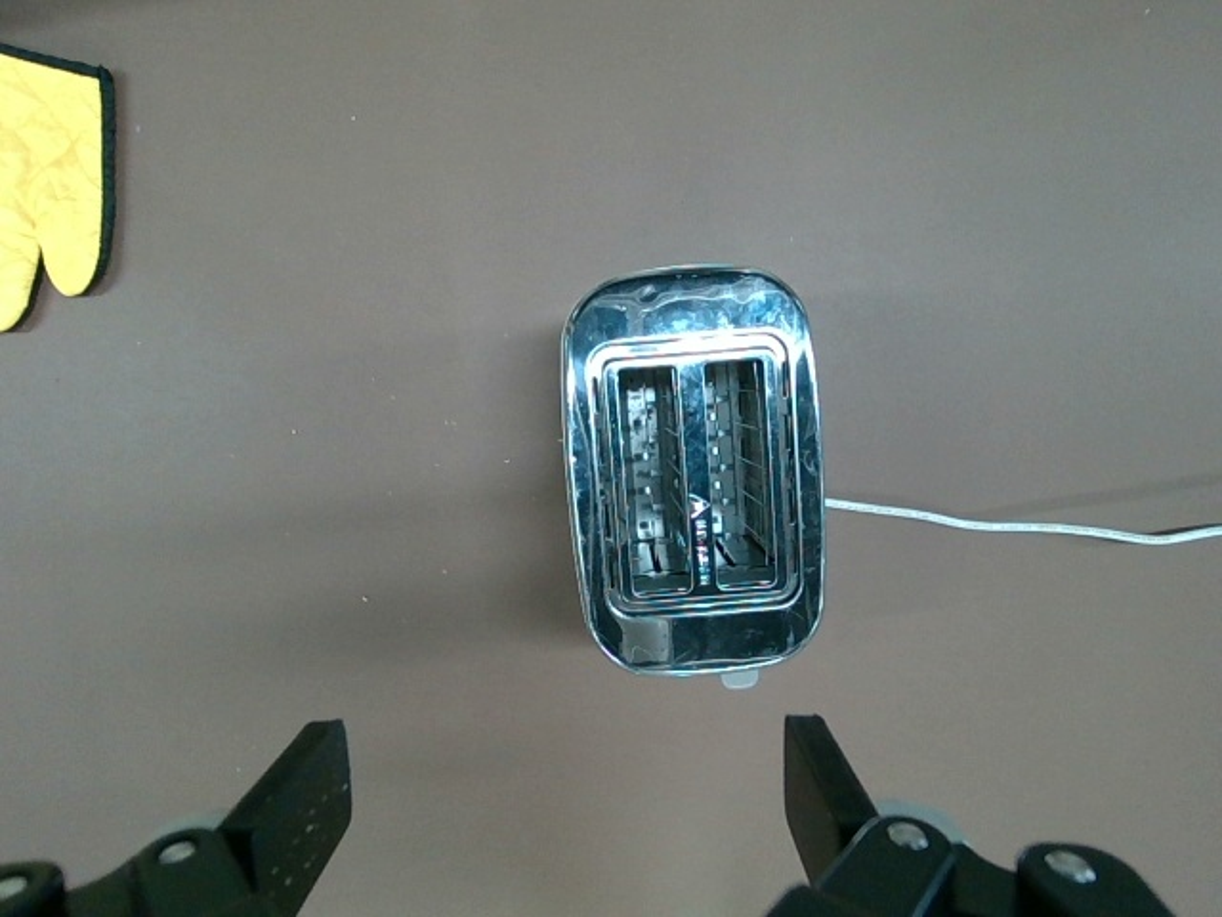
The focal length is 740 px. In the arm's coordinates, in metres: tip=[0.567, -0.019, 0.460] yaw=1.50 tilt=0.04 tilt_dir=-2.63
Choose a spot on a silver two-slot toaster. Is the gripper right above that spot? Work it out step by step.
Silver two-slot toaster: pixel (697, 497)
Going straight down, the gripper lands at: (603, 520)
Offset right in the picture ≈ 0.056 m
Offset up in the picture ≈ 0.014 m
Picture right, in the arm's axes = (cos(yaw), sin(yaw)) = (cos(1.50), sin(1.50)) = (0.071, 0.997)
Picture up, in the arm's axes = (-sin(yaw), cos(yaw)) = (-0.997, 0.071)
Move = offset right * picture right + offset up * picture up = 0.056 * (0.071, 0.997) + 0.014 * (-0.997, 0.071) = (-0.010, 0.057) m
Goal = tip + move = (0.567, -0.019) + (-0.010, 0.057) = (0.557, 0.038) m
Distance to move = sqrt((-0.010)^2 + 0.057^2) = 0.058 m
Lined up (within 0.02 m)? 0.058 >= 0.02, so no
